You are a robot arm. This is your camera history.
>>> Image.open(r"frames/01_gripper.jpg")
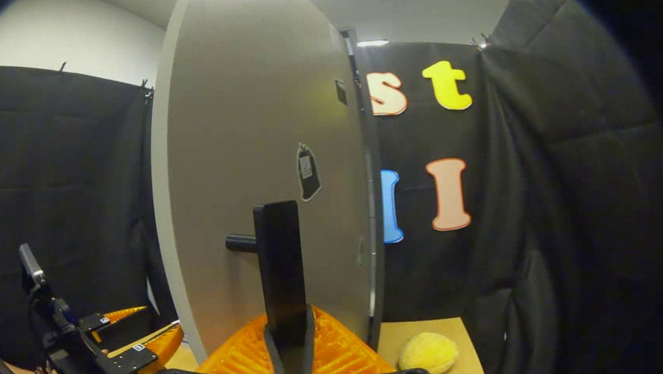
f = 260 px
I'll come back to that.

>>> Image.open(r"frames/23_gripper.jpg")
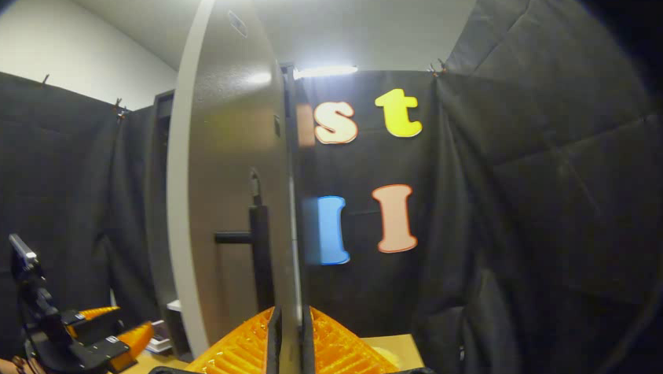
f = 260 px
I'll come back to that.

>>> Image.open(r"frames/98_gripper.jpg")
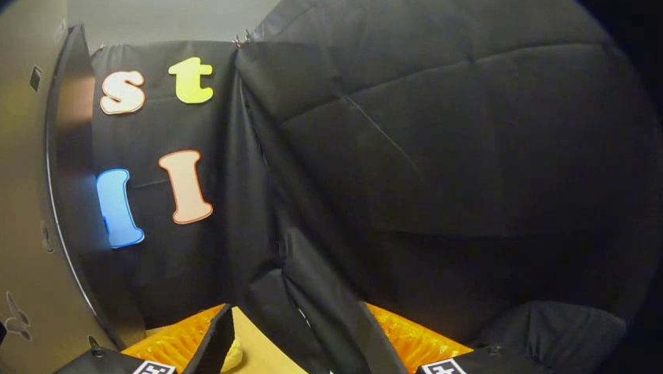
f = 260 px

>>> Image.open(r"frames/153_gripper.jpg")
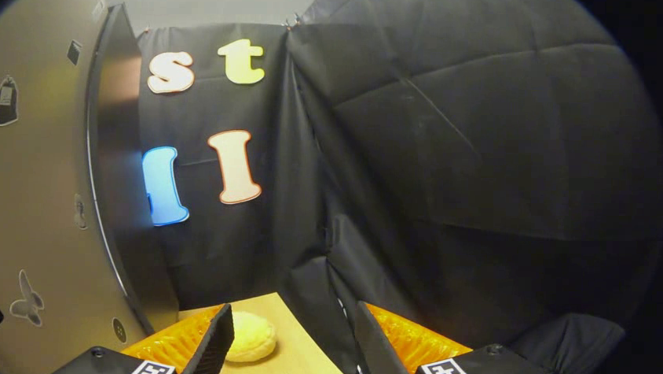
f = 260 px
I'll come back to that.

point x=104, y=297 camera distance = 18.5 cm
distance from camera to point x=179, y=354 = 6.7 cm
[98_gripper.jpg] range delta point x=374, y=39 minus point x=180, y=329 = 40.9 cm
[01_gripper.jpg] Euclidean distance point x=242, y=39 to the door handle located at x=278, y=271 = 16.6 cm
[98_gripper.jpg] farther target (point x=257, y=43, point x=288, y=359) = Point x=257, y=43
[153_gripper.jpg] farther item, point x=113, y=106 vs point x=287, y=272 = Point x=287, y=272
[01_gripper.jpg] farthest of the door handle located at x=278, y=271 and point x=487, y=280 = Point x=487, y=280
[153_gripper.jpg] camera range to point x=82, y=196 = 19.4 cm
